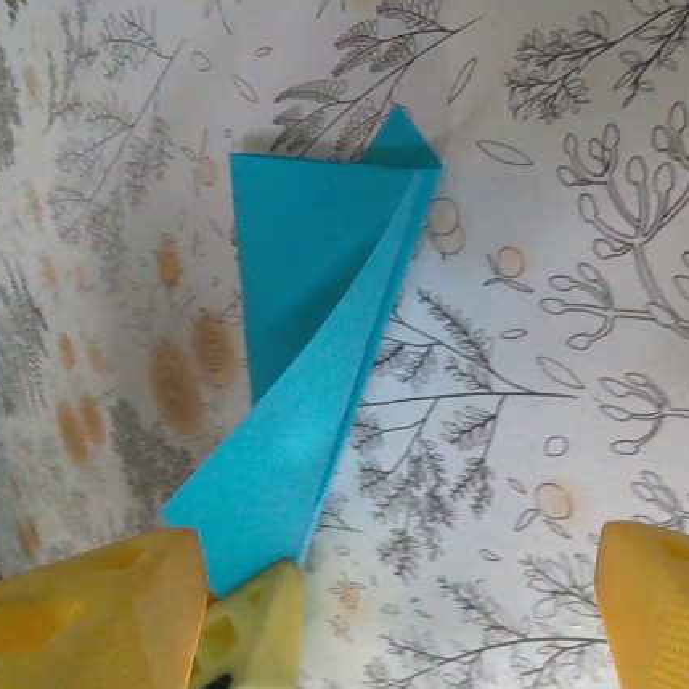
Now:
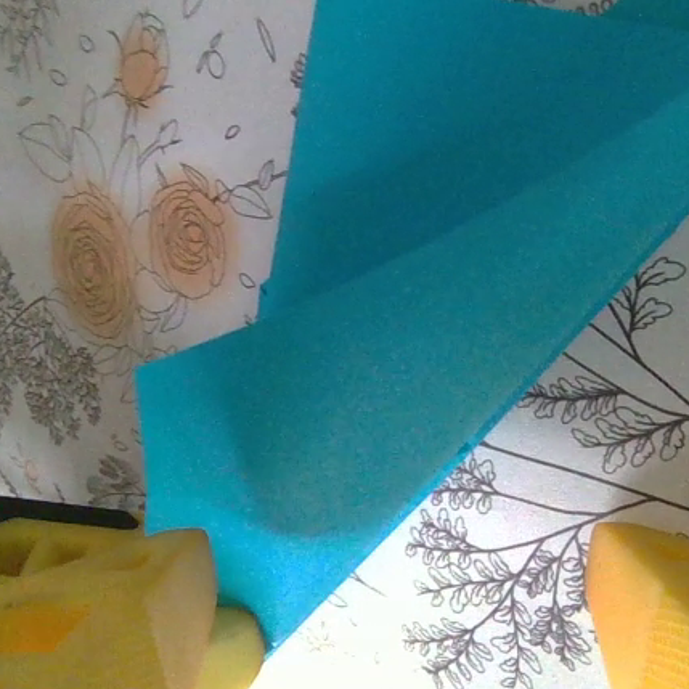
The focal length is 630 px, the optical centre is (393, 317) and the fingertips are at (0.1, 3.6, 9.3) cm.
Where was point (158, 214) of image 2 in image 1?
[196, 342]
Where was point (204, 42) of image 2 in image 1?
[192, 239]
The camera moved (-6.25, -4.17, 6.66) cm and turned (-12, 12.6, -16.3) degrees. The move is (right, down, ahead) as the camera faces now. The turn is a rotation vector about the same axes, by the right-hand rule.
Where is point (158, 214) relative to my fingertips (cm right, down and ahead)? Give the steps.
Same point in image 1: (196, 342)
Lens distortion: small
With the camera's turn undone = (196, 342) rotated by (12, -12.6, 16.3) degrees = (45, 120)
Disparity in x = 45 - 158 = -113 px
Pixels from centre = 45 - 393 = -348 px
Depth = (focal length * move right - pixels from centre * move ahead) / disparity = (630 * (-6.25) - (-348) * 6.66) / (-113) = (-3937.5 - (-2317.68)) / (-113) = -1619.82 / (-113) = 14.3 cm
Right of the camera = (x - centre x) * depth / focal length = (158 - 393) * 14.3 / 630 = -5.3 cm
Down from the camera = (y - centre y) * depth / focal length = (214 - 317) * 14.3 / 630 = -2.3 cm
Offset = (right, down, depth) - fingertips = (-5.3, -2.3, 14.3) - (0.1, 3.6, 9.3) = (-5.4, -5.9, 5.0) cm
Between the fingers? no
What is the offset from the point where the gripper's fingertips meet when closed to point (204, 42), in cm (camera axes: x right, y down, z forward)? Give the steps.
Same point in image 1: (192, 239)
Lens distortion: small
With the camera's turn undone = (192, 239) rotated by (12, -12.6, 16.3) degrees = (65, -1)
Disparity in x = 65 - 204 = -139 px
Pixels from centre = 65 - 393 = -328 px
Depth = (focal length * move right - pixels from centre * move ahead) / disparity = (630 * (-6.25) - (-328) * 6.66) / (-139) = (-3937.5 - (-2184.48)) / (-139) = -1753.02 / (-139) = 12.6 cm
Right of the camera = (x - centre x) * depth / focal length = (204 - 393) * 12.6 / 630 = -3.8 cm
Down from the camera = (y - centre y) * depth / focal length = (42 - 317) * 12.6 / 630 = -5.5 cm
Offset = (right, down, depth) - fingertips = (-3.8, -5.5, 12.6) - (0.1, 3.6, 9.3) = (-3.9, -9.1, 3.3) cm
Between the fingers? no
